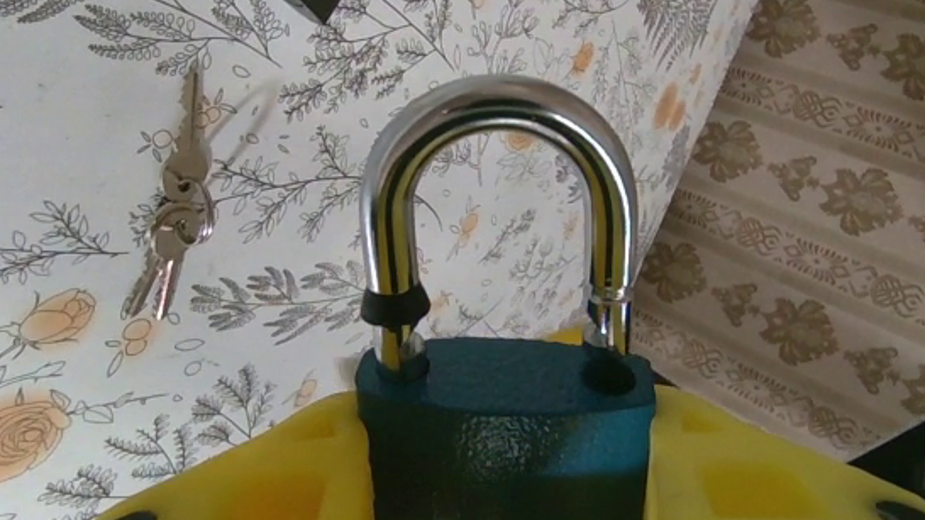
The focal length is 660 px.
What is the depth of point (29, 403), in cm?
18.7
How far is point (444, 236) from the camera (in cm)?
33.7
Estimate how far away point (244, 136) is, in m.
0.21
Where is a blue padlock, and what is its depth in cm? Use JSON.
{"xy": [509, 444], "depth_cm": 7.4}
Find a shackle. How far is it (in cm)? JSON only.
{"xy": [487, 104], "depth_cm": 6.9}
